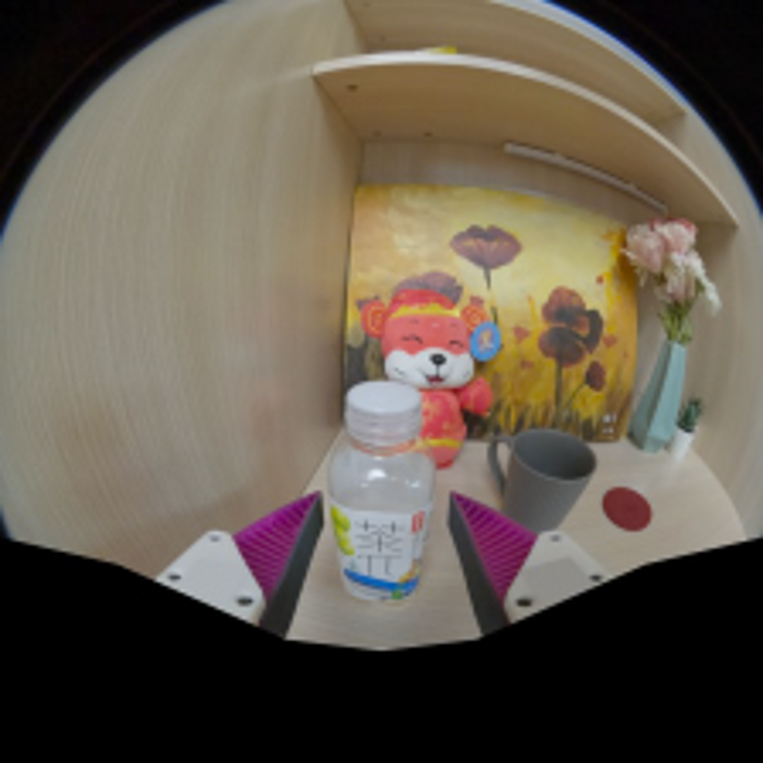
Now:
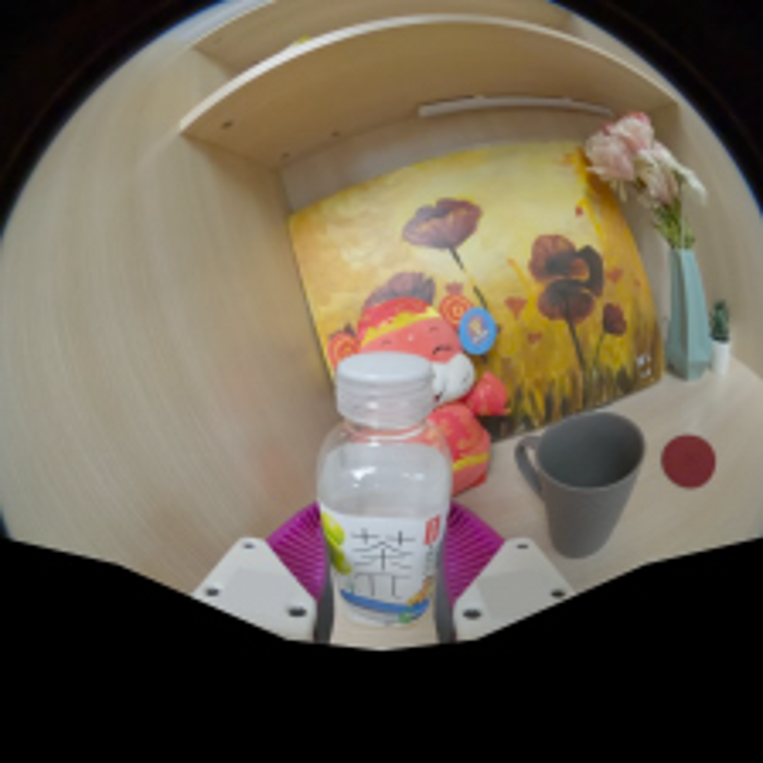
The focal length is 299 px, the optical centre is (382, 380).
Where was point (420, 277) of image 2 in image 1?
[452, 281]
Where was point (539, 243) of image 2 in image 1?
[558, 292]
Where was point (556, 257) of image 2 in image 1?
[567, 308]
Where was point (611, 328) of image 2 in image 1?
[591, 382]
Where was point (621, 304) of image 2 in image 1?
[606, 366]
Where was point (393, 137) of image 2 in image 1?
[472, 157]
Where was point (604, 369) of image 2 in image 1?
[574, 412]
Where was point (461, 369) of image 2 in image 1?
[465, 365]
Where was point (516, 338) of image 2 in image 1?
[511, 360]
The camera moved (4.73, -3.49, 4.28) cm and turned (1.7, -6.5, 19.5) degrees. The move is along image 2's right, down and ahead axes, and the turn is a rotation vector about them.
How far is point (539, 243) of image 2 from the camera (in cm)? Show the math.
Same point in image 1: (558, 292)
Lens distortion: too large to triangulate
Depth by eye ≈ 31.9 cm
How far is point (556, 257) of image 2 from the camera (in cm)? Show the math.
Same point in image 1: (567, 308)
Lens distortion: too large to triangulate
Depth by eye ≈ 31.7 cm
